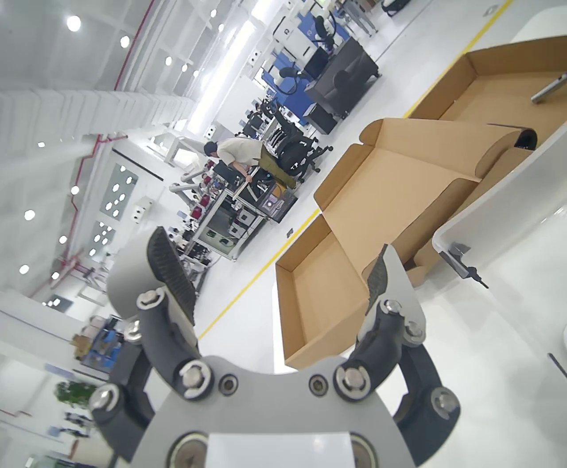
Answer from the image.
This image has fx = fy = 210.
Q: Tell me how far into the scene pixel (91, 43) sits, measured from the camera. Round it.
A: That's 287 centimetres.
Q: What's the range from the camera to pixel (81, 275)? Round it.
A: Roughly 547 centimetres from the viewpoint.
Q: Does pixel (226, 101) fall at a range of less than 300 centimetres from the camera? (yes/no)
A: no
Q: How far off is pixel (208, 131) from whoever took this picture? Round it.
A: Looks like 555 centimetres.
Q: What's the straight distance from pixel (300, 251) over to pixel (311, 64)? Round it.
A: Close to 336 centimetres.
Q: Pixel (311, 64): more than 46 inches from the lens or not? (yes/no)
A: yes
